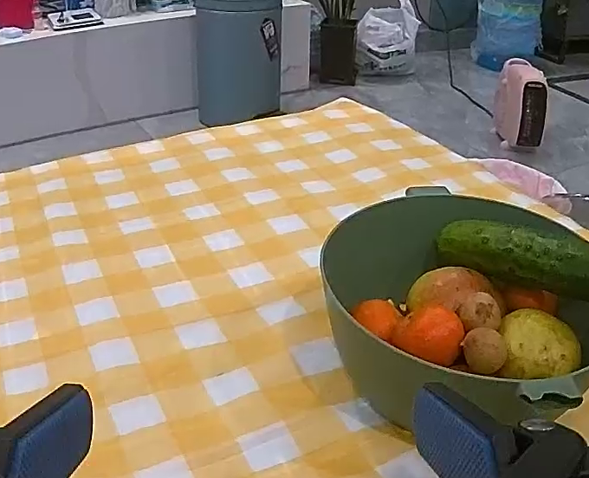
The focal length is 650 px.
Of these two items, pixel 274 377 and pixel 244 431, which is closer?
pixel 244 431

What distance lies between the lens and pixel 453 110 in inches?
83.22

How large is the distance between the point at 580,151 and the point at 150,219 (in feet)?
5.477

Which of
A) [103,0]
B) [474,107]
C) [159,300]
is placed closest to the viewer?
[159,300]

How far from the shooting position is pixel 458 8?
2.731 m

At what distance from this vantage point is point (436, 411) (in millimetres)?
139

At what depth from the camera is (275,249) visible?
55.2cm

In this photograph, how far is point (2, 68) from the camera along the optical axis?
5.425ft

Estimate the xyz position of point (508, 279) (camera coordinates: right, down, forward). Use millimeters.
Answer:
(142, 26, 412)

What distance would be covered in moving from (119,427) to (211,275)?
17.3cm

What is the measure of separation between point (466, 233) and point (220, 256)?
0.211 metres

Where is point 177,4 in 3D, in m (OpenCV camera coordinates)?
(-0.368, -0.752, 1.953)

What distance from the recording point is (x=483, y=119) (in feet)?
6.737

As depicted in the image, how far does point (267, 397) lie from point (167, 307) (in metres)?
0.121

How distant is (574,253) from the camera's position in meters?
0.369

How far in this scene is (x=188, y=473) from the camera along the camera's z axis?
346mm

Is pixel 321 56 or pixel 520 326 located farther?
pixel 321 56
